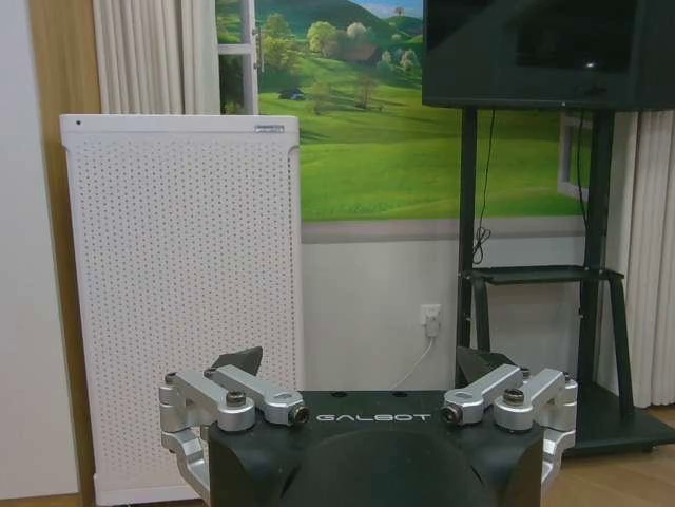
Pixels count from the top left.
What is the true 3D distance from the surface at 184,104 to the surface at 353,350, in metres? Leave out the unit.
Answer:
1.08
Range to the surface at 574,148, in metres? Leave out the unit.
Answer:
1.63
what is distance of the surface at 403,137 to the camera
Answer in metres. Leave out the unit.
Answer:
1.56
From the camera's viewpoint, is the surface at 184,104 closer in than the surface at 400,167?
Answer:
yes
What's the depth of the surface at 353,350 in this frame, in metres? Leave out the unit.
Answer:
1.66
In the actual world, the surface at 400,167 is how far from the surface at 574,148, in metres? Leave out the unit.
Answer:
0.70
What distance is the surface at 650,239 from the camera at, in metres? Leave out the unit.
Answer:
1.55
